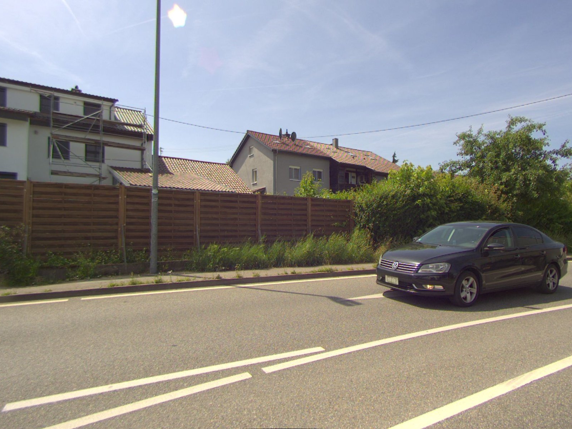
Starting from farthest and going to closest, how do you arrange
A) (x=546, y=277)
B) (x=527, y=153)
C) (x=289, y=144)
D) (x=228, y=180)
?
(x=289, y=144) → (x=228, y=180) → (x=527, y=153) → (x=546, y=277)

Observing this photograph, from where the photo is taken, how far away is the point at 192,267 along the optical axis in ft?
29.6

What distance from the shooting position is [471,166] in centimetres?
1758

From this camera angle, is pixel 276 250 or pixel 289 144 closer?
pixel 276 250

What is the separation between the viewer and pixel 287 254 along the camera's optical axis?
10.00m

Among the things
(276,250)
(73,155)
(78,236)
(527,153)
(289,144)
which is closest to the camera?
(78,236)

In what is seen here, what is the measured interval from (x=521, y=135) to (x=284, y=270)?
1422 cm

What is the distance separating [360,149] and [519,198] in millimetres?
25856

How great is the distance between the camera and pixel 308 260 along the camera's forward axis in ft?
33.5

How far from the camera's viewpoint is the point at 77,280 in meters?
7.25

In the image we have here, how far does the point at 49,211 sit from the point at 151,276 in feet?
9.31

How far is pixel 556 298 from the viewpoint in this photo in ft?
22.1

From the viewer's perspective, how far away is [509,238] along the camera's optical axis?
7.66 meters

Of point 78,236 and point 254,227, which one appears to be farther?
point 254,227

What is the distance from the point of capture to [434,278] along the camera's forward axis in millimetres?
6767

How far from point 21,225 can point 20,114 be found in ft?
48.5

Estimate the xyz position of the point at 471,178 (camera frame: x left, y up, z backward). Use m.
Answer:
(-8.92, 1.65, -16.98)

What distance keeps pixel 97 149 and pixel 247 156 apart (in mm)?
15922

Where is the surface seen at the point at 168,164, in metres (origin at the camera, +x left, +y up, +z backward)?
(8.58, 3.50, -25.75)

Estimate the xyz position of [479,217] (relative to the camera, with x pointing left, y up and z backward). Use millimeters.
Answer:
(-8137, -144, -14825)

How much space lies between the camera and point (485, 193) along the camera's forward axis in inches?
591

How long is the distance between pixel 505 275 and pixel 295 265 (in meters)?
4.86

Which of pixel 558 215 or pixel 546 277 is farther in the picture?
pixel 558 215
